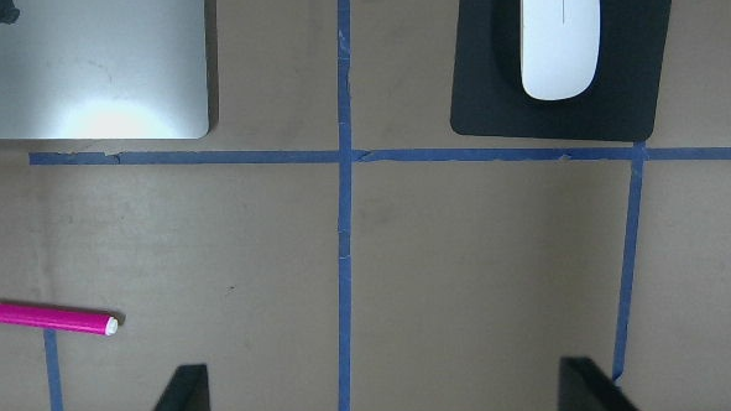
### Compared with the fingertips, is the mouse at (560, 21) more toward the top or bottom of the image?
Top

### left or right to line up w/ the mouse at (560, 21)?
Right

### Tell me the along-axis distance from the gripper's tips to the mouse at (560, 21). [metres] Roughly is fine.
Around 0.27 m

